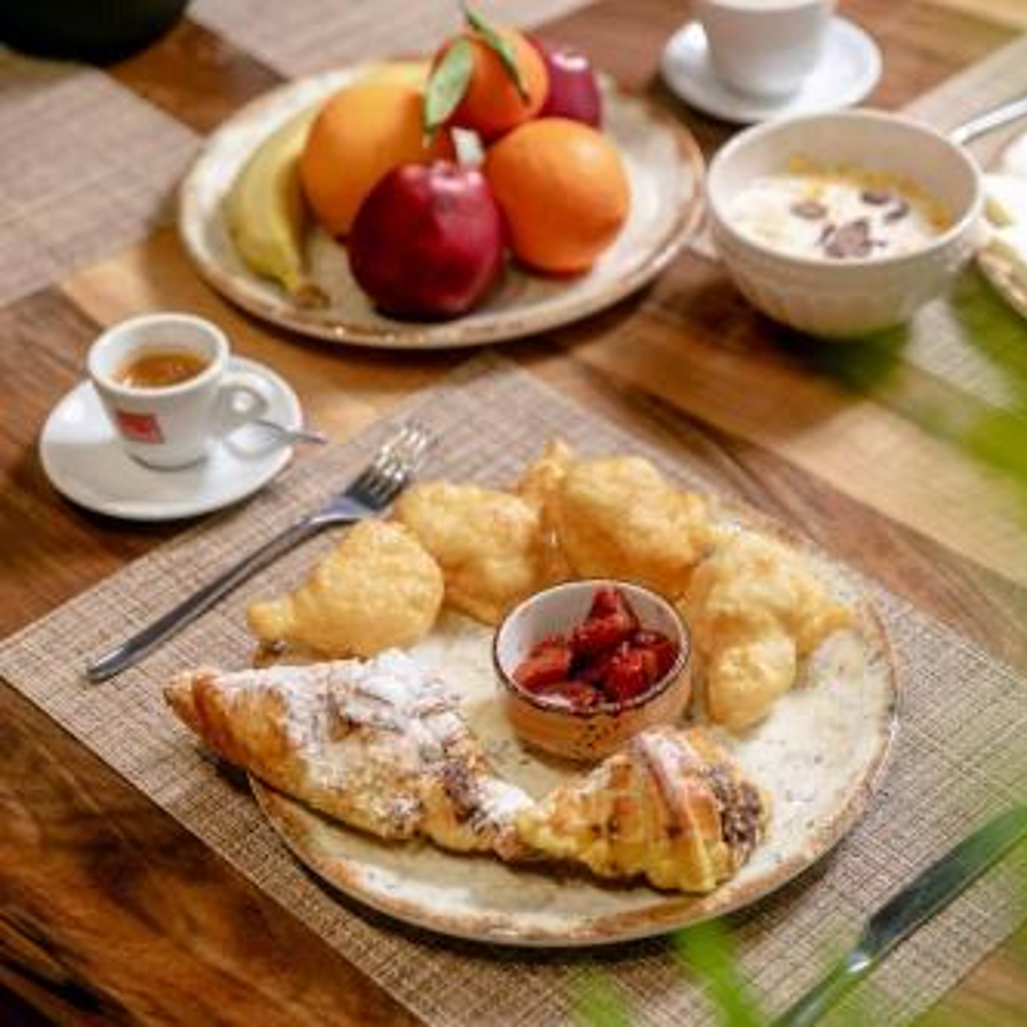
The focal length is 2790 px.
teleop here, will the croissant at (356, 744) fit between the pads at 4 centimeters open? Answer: no
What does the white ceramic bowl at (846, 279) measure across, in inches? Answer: Probably around 5.1 inches.
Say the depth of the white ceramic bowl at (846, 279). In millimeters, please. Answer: Approximately 1309 millimeters.
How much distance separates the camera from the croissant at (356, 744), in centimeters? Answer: Close to 107.6 centimeters.
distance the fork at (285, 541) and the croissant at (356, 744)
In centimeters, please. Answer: It's about 18.5 centimeters.
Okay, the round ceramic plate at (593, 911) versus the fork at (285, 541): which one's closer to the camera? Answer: I'd say the round ceramic plate.
